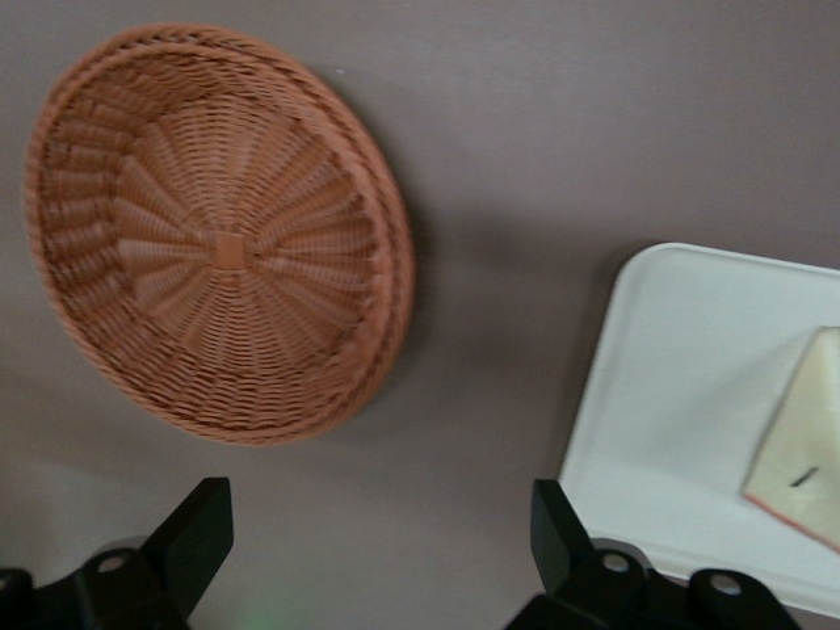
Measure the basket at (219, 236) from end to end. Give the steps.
Physical size: about 28.7 cm
Endpoints: (96, 49), (342, 419)
Size in the image = sqrt((342 - 96)^2 + (419 - 49)^2) = 444 px
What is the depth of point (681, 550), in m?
0.417
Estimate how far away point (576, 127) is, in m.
0.329
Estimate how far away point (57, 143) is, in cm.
35.1
